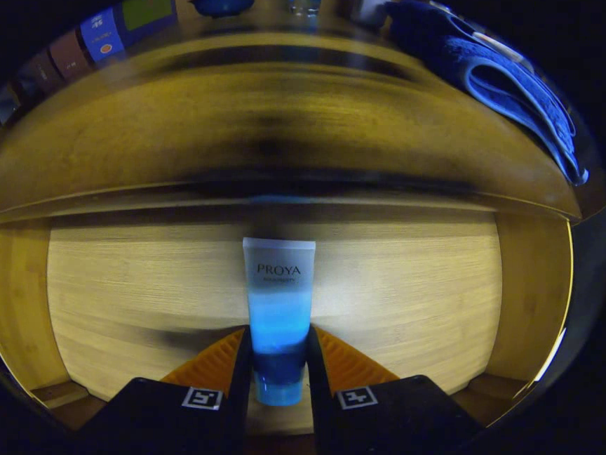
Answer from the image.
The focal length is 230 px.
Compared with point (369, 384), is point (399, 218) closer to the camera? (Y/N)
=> N.
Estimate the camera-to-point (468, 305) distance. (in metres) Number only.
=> 0.170
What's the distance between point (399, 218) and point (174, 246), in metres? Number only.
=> 0.178
